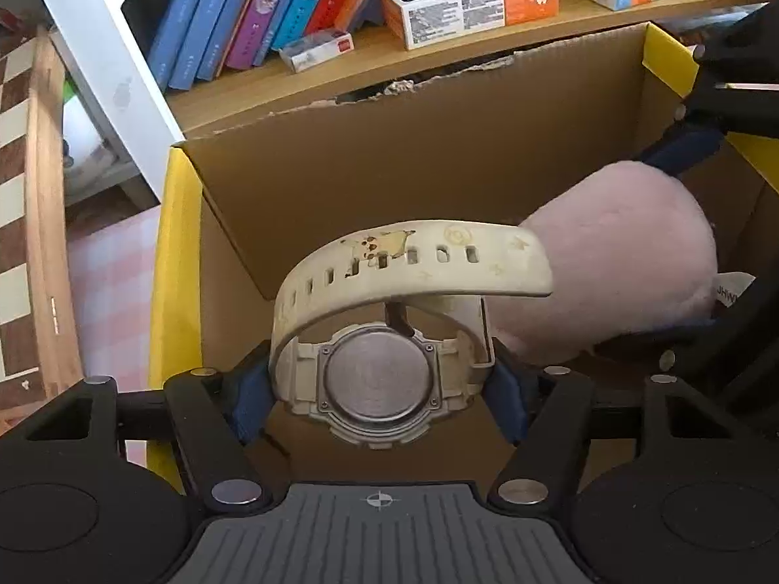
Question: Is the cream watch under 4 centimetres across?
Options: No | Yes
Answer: No

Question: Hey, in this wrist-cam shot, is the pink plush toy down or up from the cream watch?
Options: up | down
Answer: up

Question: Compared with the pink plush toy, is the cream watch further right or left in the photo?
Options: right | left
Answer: left

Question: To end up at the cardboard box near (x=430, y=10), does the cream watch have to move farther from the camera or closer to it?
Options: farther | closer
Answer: farther

